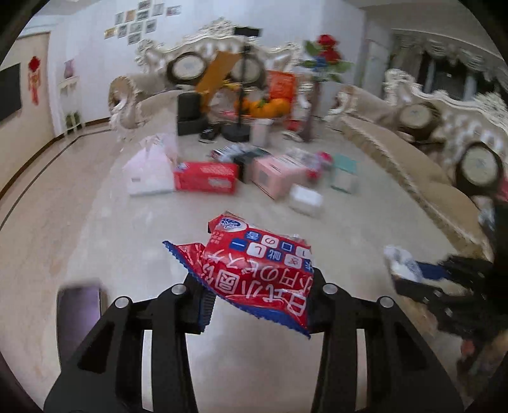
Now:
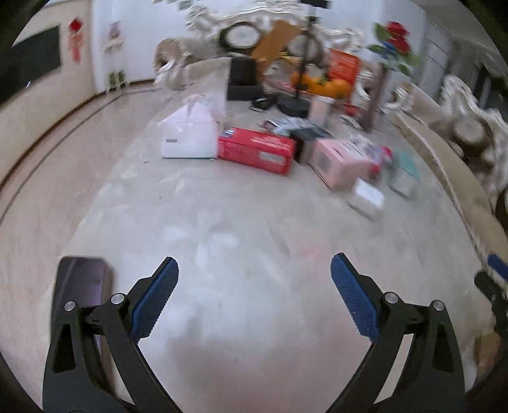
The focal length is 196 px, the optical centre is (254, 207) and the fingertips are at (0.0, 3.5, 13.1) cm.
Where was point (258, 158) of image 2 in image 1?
[208, 184]
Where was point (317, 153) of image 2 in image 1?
[257, 171]
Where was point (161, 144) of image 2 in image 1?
[128, 184]
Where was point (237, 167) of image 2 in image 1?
[192, 195]
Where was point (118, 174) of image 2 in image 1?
[95, 215]
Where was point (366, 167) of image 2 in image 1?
[303, 174]
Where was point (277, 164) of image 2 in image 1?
[225, 186]
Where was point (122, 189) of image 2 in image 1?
[100, 226]
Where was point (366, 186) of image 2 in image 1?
[303, 190]
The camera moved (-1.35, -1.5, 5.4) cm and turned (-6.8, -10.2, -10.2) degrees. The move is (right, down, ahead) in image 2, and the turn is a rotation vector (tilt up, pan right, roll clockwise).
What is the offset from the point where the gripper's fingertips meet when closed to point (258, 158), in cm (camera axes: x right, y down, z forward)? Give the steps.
In image 1: (208, 184)
Lens distortion: small
Corrected for the turn = (208, 184) rotated by (6.8, 10.2, 10.2) degrees = (250, 156)
Parallax in x = 250 - 258 = -8 px, too small to triangulate
Estimated depth ≈ 26.8 cm
Right of the camera = (x - centre x) · depth / focal length = (258 - 254) · 26.8 / 196 = 0.5 cm
Down from the camera = (y - centre y) · depth / focal length = (158 - 207) · 26.8 / 196 = -6.7 cm
Offset = (right, down, depth) - fingertips = (0.5, -6.7, 26.8) - (0.0, 3.5, 13.1) = (0.5, -10.2, 13.7) cm
Would the fingertips close on that exact spot? no
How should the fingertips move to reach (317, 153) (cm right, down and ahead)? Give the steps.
In image 1: (257, 171)
Lens distortion: too large to triangulate
Estimated depth ≈ 27.8 cm
Right of the camera ≈ 9.7 cm
Down from the camera ≈ -8.1 cm
Offset = (right, down, depth) - fingertips = (9.7, -8.1, 27.8) - (0.0, 3.5, 13.1) = (9.7, -11.6, 14.7) cm
Would the fingertips close on that exact spot? no
